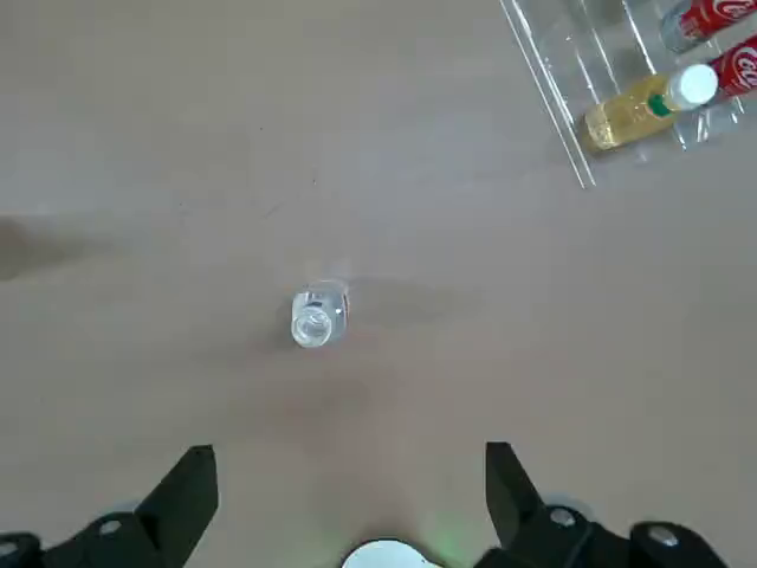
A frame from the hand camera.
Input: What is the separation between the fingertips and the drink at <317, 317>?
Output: 0.347m
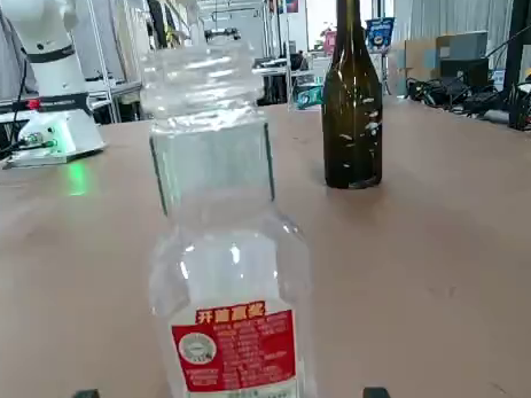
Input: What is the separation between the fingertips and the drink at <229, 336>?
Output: 0.022m
